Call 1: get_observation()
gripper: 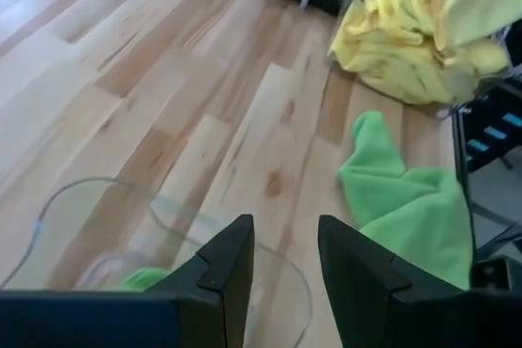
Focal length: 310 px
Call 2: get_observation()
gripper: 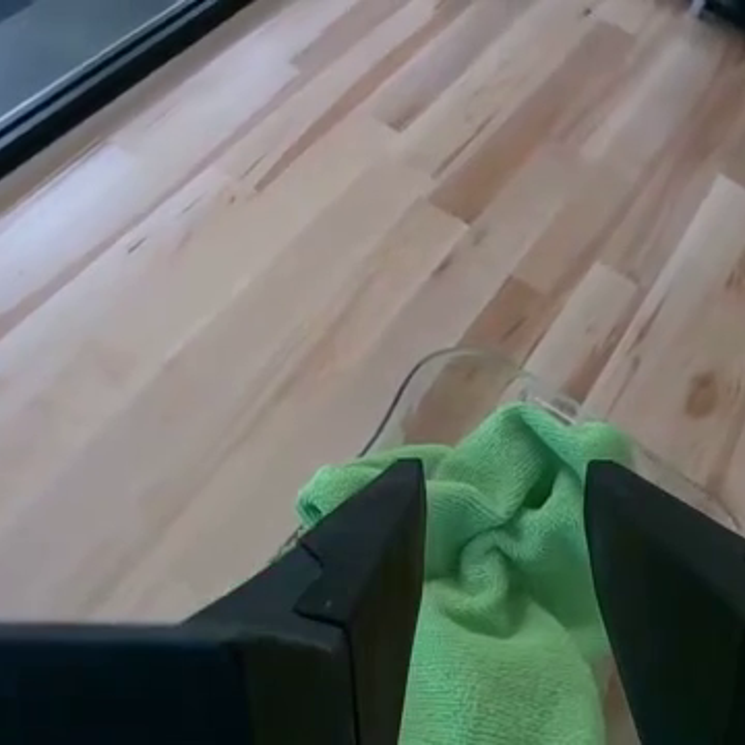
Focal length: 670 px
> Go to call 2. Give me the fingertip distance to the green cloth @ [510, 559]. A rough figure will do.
I'd put it at 0.19 m.
